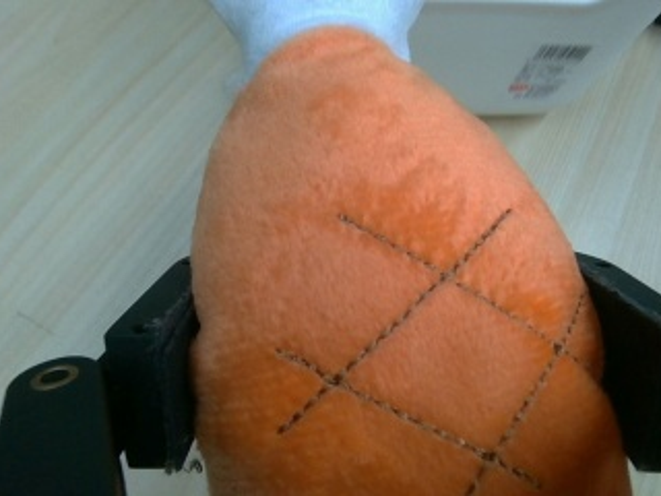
Q: In the actual world, point (657, 172) is how far from point (401, 215)? No need to be exact.
A: 10 inches
Q: is the camera less than 6 inches away from point (405, 306)
A: yes
Q: Estimate the camera's range to point (657, 172). No need to be exact.
A: 10 inches
Q: Measure the straight-line distance from point (626, 65) to point (104, 381). No need to be exact.
A: 13 inches
Q: I want to know how far point (191, 366) is from the camera. No need to be exact.
A: 3 inches
Q: Measure how much further back point (626, 65) is relative to point (104, 381). No need to be exact.
A: 8 inches
Q: How far does point (352, 457) sit from point (405, 306)? No need to be exact.
A: 1 inch
